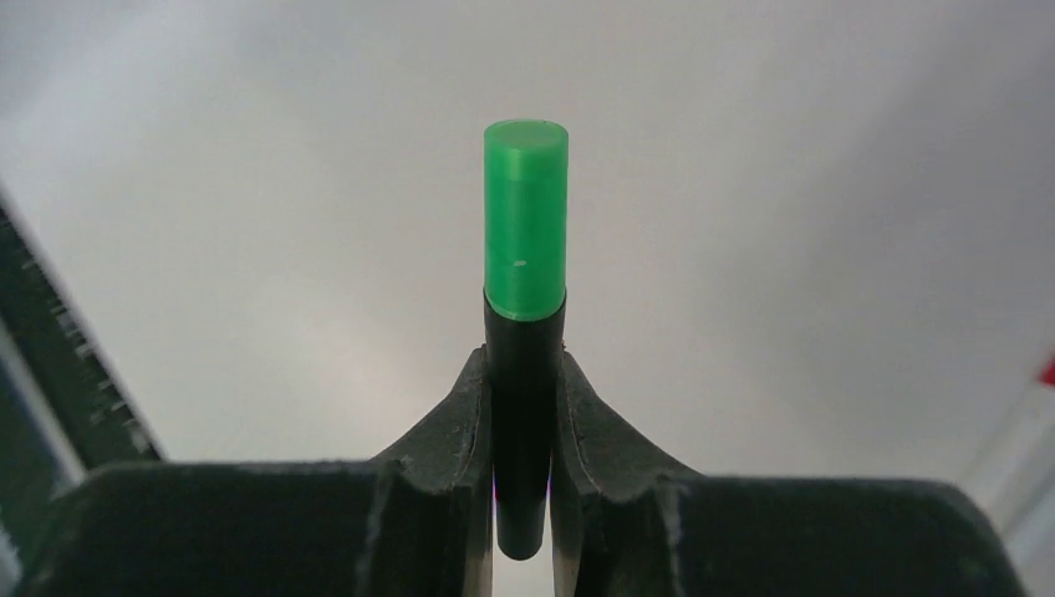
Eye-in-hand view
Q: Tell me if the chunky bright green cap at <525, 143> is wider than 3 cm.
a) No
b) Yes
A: a
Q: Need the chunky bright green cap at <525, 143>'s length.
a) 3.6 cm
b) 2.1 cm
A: a
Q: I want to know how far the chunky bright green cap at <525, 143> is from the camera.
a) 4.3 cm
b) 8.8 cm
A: b
